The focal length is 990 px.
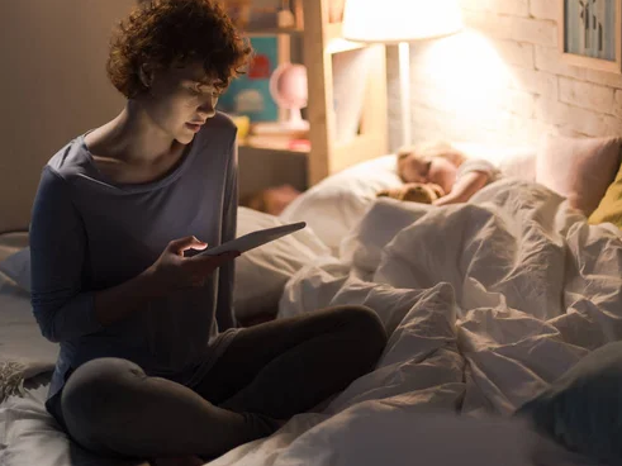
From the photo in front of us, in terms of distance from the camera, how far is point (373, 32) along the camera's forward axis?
115 inches

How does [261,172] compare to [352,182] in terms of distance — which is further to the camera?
[261,172]

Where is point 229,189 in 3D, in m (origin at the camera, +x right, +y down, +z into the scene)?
(-0.15, -0.08, 1.85)

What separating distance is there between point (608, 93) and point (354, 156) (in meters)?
0.97

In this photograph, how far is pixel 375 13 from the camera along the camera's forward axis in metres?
2.91

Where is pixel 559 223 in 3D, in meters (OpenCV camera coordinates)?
(0.57, -0.02, 2.28)

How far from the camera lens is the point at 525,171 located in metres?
2.76

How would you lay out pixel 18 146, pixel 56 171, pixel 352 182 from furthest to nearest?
1. pixel 18 146
2. pixel 352 182
3. pixel 56 171

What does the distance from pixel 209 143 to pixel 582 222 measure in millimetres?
942

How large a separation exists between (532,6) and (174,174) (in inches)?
60.4

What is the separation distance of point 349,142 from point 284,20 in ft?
1.50

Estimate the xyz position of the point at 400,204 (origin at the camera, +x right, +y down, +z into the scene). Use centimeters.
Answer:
(22, -7, 243)

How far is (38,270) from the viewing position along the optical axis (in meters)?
1.61

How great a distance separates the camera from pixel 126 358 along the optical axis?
5.49 ft

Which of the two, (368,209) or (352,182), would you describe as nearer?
(368,209)

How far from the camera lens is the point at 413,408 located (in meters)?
1.55

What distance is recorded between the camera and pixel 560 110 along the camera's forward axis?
9.31 feet

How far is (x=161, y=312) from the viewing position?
1.72 meters

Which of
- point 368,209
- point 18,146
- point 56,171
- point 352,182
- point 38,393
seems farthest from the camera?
point 18,146

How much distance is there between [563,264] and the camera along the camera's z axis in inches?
82.8

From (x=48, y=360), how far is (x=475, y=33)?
1.80m

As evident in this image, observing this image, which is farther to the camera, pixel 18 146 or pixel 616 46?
pixel 18 146

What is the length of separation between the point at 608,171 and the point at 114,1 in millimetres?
2265
